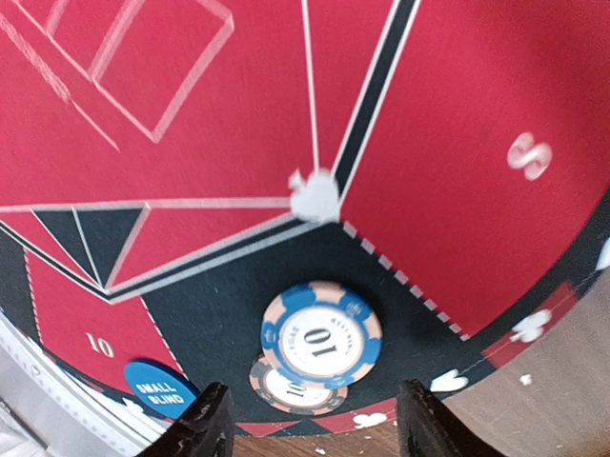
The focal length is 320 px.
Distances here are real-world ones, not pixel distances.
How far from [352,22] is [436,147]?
38 mm

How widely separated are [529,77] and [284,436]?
181 mm

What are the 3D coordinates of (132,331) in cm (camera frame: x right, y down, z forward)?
(-8.2, 4.9, 13.0)

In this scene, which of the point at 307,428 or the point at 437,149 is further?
the point at 307,428

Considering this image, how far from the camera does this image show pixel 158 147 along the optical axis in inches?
3.54

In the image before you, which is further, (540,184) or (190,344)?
(190,344)

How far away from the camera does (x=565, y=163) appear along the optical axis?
7.0 cm

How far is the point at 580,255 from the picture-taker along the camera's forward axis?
0.260ft

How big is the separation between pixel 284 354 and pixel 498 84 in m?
0.102

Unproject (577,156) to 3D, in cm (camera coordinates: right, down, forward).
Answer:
(7.6, -2.0, 6.8)

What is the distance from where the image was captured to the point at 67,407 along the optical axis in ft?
0.685

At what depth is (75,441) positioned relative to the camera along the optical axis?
0.262 meters

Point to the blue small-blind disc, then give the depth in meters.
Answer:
(157, 388), 0.141 meters

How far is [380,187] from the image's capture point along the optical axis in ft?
0.275

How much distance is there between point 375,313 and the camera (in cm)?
10.1

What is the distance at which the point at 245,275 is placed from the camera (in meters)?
0.103

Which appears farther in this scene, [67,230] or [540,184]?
[67,230]
